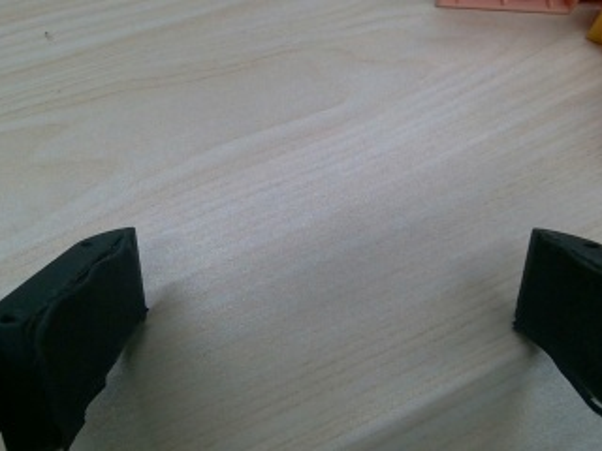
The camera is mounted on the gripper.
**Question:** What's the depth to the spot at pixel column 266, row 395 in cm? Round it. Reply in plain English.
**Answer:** Approximately 9 centimeters.

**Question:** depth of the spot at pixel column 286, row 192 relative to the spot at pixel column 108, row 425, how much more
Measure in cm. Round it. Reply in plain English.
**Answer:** Just about 3 centimeters.

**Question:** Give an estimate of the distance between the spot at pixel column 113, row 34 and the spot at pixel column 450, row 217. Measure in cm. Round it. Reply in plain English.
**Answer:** About 13 centimeters.

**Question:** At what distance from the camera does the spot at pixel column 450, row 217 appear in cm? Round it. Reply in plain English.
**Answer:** It's roughly 11 centimeters from the lens.

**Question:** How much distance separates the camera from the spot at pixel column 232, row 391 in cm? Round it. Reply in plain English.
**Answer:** It's roughly 9 centimeters from the lens.

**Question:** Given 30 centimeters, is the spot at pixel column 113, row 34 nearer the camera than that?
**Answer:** Yes.

